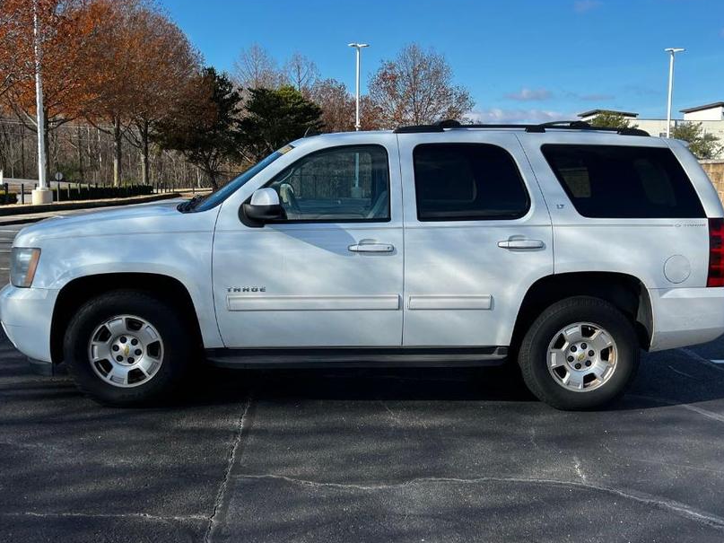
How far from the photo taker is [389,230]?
14.9ft

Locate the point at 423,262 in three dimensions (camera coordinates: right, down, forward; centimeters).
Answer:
(41, -6, 454)

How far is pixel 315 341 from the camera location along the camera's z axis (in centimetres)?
460

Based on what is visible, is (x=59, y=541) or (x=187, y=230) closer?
(x=59, y=541)

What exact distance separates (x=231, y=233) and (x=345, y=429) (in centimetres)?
151

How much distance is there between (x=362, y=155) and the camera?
474 cm

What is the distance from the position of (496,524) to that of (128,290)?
2.87 metres

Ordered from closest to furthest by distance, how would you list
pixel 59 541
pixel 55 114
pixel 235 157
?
pixel 59 541 → pixel 55 114 → pixel 235 157

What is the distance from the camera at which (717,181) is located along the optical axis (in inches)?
620

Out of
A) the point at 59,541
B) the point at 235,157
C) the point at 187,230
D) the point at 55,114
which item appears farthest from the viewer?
the point at 235,157

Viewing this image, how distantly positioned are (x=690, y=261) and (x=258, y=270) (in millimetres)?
2987

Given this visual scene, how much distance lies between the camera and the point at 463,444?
167 inches

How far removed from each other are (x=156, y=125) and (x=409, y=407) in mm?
47656

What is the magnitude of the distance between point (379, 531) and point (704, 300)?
116 inches

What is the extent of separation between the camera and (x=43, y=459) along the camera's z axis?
395 centimetres

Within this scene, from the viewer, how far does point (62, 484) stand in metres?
3.64

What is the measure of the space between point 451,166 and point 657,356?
324 cm

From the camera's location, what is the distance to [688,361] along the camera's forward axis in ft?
20.7

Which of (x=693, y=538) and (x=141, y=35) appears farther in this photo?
(x=141, y=35)

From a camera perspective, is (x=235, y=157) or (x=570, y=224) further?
(x=235, y=157)

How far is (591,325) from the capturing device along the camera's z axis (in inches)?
185

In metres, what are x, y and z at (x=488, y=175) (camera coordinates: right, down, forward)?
(0.90, -0.68, 4.75)

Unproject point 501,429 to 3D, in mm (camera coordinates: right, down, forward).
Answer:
(935, 1061, 4508)
